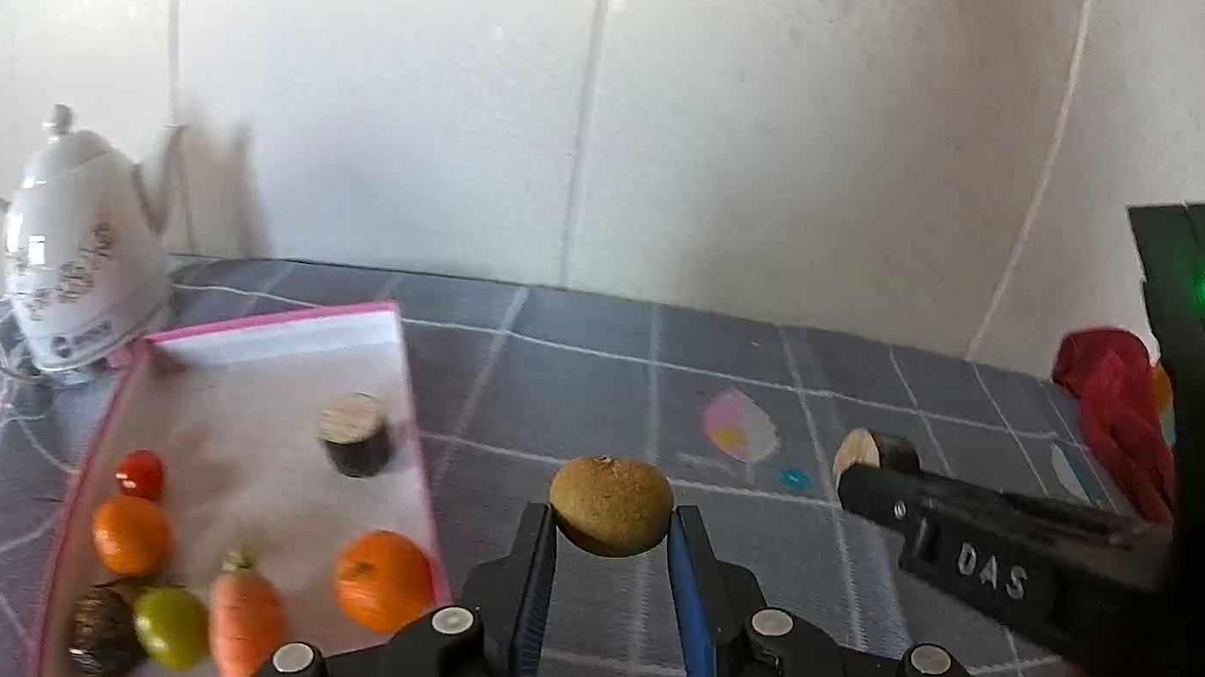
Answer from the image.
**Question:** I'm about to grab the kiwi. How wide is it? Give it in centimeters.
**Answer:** 2.9 cm

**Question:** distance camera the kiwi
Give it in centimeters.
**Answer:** 11.7 cm

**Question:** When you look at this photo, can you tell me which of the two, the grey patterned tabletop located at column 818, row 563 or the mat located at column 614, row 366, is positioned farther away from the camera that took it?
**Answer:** the mat

